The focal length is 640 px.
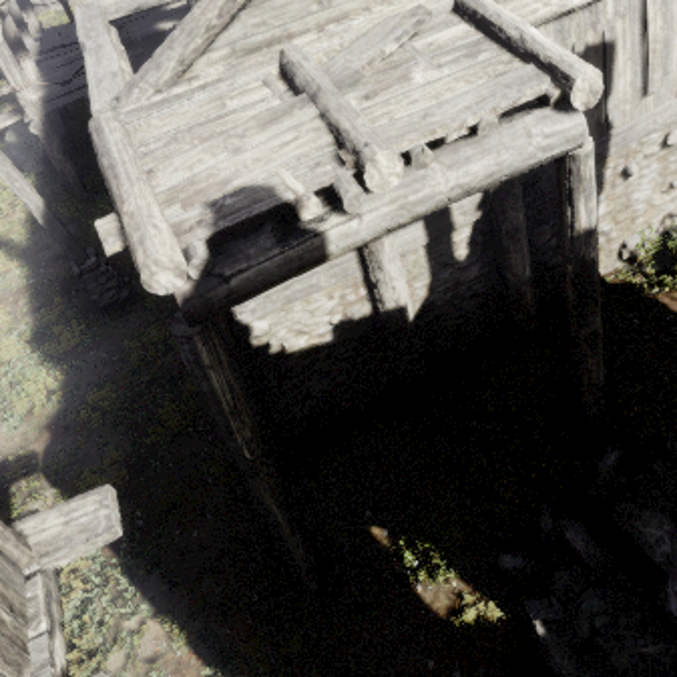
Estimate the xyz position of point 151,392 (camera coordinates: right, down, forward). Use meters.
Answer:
(-3.49, 0.94, 12.60)

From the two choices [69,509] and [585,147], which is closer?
[69,509]

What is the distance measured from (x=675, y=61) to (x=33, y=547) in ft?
33.0

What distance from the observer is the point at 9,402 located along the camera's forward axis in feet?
45.3

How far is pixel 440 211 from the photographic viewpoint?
9.06 metres

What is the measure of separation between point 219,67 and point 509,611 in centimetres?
758

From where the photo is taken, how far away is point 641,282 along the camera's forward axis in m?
10.9

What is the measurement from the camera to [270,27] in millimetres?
6935

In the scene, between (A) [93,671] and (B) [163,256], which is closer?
(B) [163,256]

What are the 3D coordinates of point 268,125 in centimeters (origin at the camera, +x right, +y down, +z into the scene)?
(-71, -223, 650)

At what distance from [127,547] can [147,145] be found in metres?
6.80

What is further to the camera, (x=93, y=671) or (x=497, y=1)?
(x=93, y=671)

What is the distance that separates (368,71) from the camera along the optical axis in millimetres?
6900

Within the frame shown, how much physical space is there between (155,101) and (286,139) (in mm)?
1699

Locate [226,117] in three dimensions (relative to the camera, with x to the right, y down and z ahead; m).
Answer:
(-1.20, -2.42, 6.84)

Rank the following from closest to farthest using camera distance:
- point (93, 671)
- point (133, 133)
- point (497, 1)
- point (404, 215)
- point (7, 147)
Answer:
1. point (404, 215)
2. point (133, 133)
3. point (497, 1)
4. point (93, 671)
5. point (7, 147)

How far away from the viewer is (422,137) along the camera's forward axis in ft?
19.9

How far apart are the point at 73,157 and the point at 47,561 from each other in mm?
15991

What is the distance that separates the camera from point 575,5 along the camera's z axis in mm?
7812

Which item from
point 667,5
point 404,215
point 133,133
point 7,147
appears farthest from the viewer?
point 7,147

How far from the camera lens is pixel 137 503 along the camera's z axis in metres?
11.4

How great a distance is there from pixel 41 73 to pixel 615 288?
51.1 feet

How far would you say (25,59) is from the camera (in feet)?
53.7
